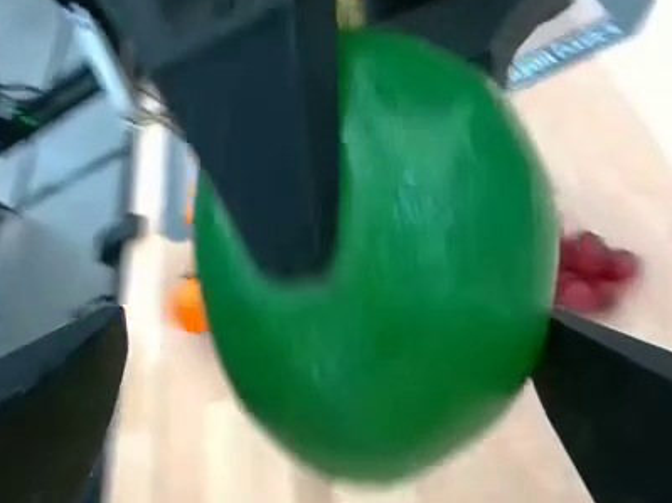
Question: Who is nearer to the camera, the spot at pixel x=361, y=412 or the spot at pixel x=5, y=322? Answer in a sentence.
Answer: That would be the spot at pixel x=361, y=412.

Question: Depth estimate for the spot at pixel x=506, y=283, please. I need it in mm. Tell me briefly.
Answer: 83 mm from the camera.

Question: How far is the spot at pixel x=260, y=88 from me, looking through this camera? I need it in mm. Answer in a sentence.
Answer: It's roughly 72 mm from the lens.

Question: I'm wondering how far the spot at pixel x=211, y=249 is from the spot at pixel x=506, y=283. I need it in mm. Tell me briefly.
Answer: 46 mm or so.

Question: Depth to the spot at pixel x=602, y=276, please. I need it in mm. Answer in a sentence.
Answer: That's 289 mm.

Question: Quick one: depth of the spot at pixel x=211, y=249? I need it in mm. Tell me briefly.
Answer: 89 mm, roughly.

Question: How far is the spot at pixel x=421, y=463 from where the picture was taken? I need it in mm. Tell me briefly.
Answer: Maybe 91 mm.

